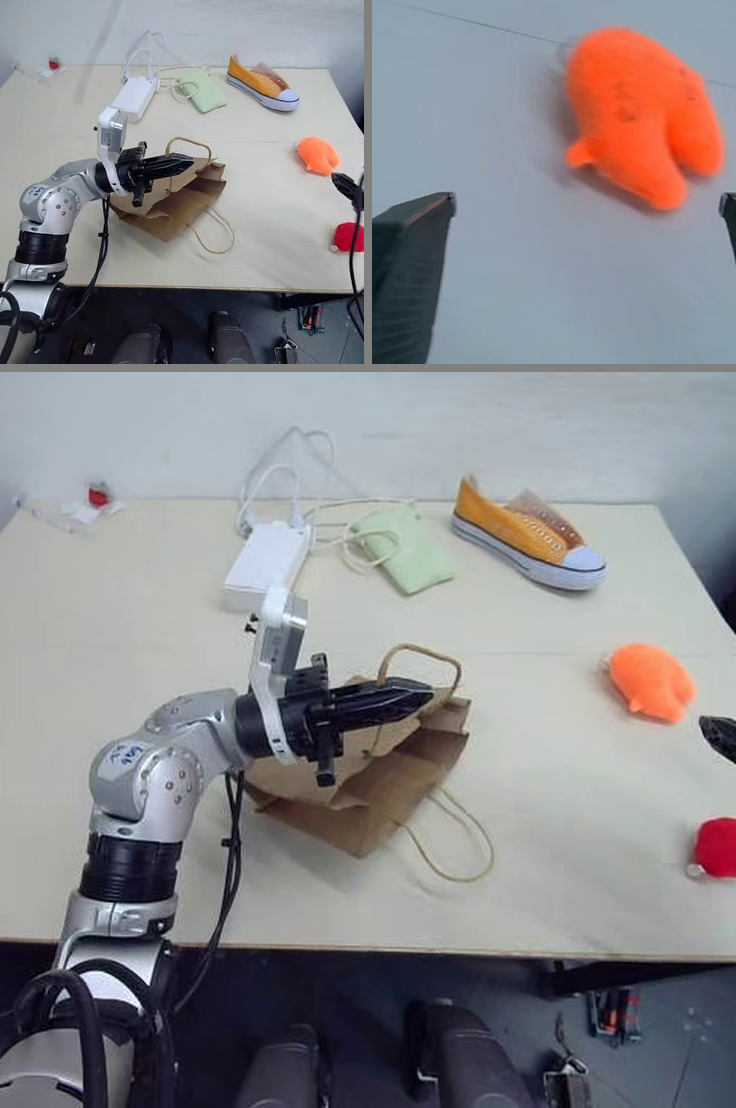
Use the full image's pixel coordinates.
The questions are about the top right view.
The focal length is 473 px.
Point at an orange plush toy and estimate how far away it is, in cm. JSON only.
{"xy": [641, 121], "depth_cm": 23.0}
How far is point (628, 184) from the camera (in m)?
0.233
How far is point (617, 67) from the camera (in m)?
0.235
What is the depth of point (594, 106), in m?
0.230
